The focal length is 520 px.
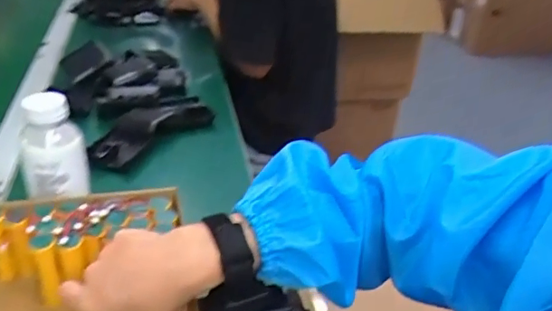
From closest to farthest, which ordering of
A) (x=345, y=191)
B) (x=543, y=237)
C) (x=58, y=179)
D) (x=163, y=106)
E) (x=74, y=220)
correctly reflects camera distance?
1. (x=543, y=237)
2. (x=345, y=191)
3. (x=74, y=220)
4. (x=58, y=179)
5. (x=163, y=106)

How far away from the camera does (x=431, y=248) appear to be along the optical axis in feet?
1.245

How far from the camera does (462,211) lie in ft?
1.179

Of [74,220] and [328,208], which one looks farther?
[74,220]

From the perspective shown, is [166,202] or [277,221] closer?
[277,221]

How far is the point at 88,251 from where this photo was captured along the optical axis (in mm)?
454

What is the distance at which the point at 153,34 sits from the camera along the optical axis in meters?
1.189

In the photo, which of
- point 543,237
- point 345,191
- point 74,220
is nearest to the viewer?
point 543,237

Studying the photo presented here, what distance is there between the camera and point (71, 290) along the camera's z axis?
0.417 meters

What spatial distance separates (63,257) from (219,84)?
58.6 cm

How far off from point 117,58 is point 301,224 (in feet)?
2.341

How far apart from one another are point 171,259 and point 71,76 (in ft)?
2.161

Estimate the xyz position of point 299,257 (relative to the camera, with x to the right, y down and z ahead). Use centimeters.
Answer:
(1.8, 7.6, 38.7)

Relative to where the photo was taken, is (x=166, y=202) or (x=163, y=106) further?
(x=163, y=106)

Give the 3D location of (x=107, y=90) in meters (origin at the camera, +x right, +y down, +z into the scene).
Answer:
(-0.261, -0.100, 0.802)

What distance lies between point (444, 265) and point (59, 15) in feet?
4.122

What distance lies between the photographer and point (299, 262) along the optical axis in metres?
0.389

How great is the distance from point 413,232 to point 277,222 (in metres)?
0.104

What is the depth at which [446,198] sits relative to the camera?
0.371m

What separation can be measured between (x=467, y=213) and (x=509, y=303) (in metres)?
0.065

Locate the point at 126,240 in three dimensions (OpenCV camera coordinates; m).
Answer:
(-0.118, 0.068, 0.411)

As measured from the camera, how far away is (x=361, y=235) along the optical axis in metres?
0.400

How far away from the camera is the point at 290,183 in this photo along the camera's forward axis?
0.395 m
